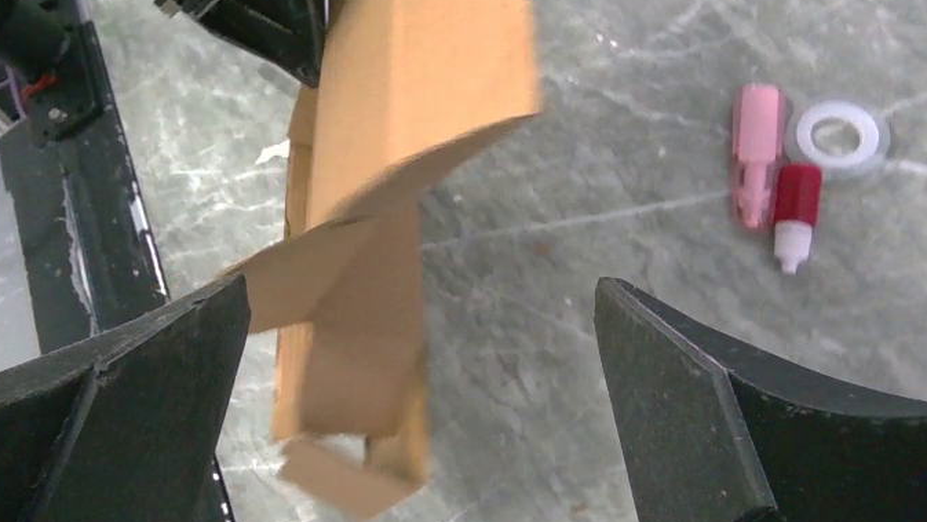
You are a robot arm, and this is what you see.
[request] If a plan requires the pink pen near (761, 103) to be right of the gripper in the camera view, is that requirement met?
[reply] yes
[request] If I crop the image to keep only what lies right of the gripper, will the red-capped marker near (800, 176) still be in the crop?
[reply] yes
